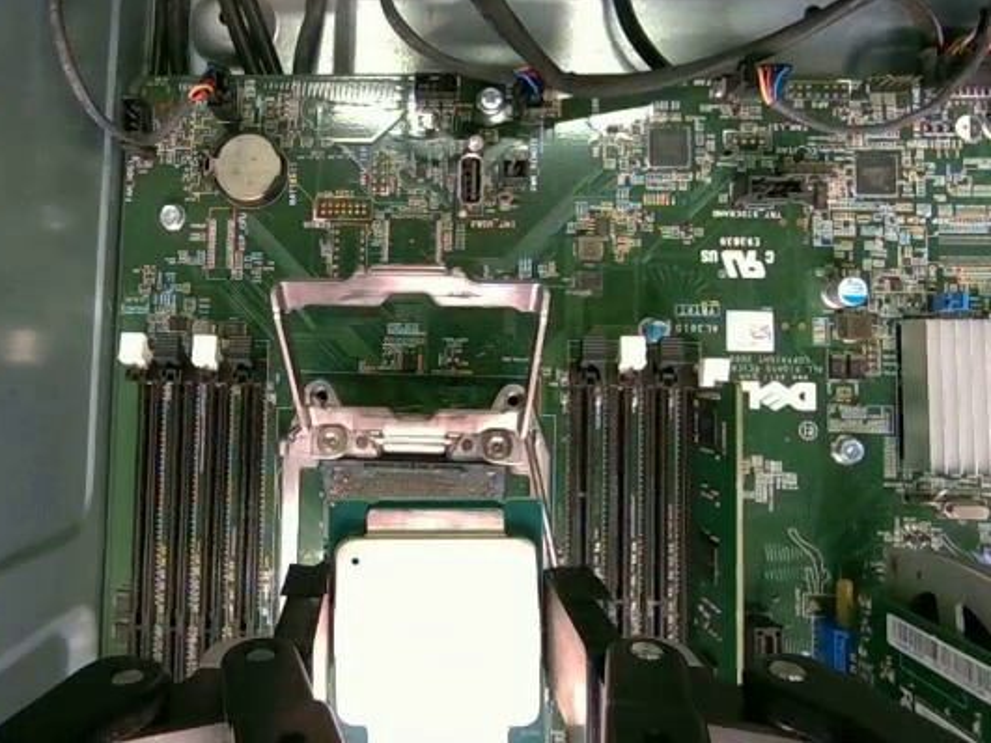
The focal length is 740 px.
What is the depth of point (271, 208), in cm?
22.1
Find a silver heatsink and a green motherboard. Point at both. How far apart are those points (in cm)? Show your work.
Silver heatsink: pixel (943, 351), depth ≈ 19.8 cm
Green motherboard: pixel (736, 266), depth ≈ 21.0 cm
Offset in the image plane ≈ 5.6 cm
Depth offset = 21.0 - 19.8 = 1.2 cm
Total distance = sqrt(offset in the image plane^2 + depth offset^2) = sqrt(5.6^2 + 1.2^2) = 5.7 cm
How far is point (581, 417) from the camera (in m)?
0.208
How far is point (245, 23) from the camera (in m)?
0.237
